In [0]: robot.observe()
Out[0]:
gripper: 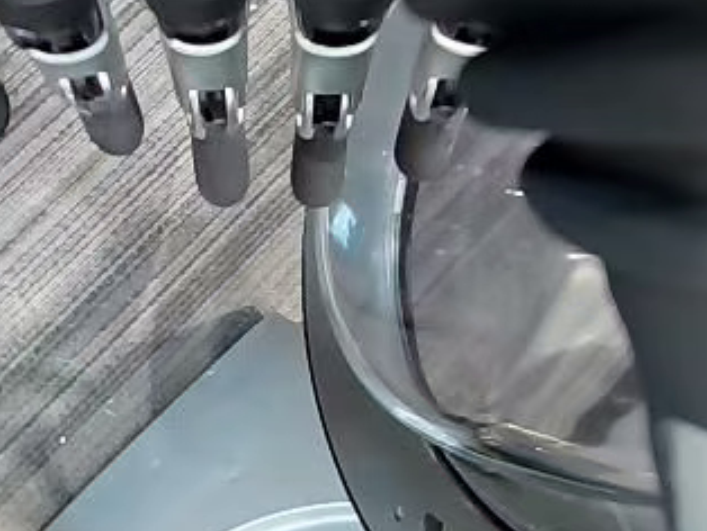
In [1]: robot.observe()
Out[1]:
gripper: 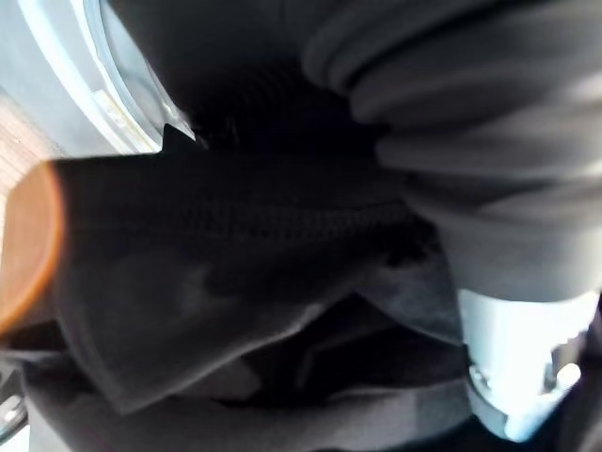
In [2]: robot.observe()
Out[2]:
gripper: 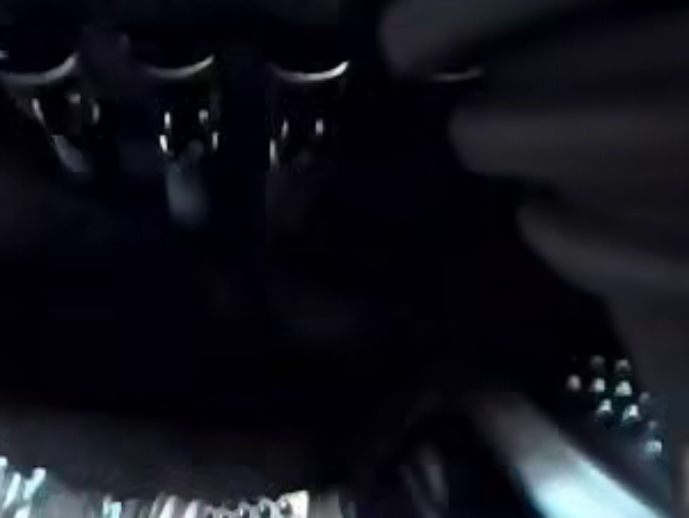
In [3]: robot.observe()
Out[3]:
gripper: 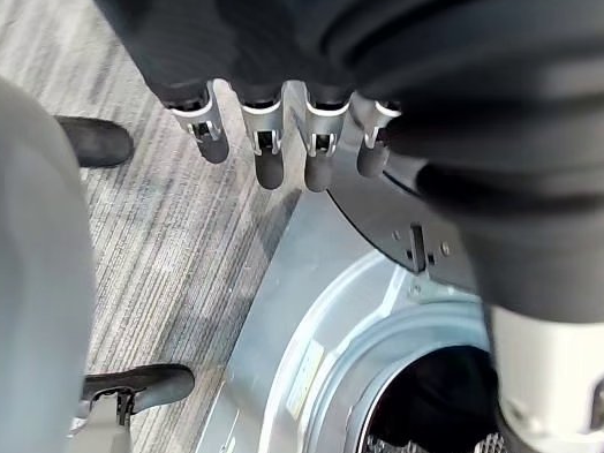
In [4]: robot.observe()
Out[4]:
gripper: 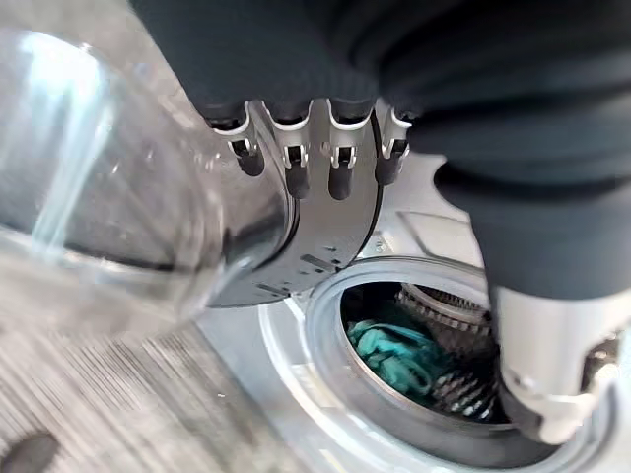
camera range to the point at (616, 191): 53 mm
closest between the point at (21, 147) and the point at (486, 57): The point at (486, 57)
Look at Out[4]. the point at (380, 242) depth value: 302 mm
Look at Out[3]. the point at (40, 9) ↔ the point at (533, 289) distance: 611 mm
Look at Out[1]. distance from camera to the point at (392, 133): 64 mm
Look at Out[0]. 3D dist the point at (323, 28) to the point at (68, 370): 541 mm
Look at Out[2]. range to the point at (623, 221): 58 mm
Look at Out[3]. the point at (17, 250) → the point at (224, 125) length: 439 mm
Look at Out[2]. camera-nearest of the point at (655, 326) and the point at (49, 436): The point at (655, 326)
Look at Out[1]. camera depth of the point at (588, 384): 102 mm
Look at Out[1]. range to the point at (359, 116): 65 mm
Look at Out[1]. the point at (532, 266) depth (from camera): 61 mm
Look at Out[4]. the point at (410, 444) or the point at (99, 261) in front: The point at (99, 261)
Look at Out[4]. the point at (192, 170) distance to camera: 213 mm
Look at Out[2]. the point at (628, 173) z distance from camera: 55 mm
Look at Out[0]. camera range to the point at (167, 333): 629 mm
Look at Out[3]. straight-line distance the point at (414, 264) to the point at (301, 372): 215 mm
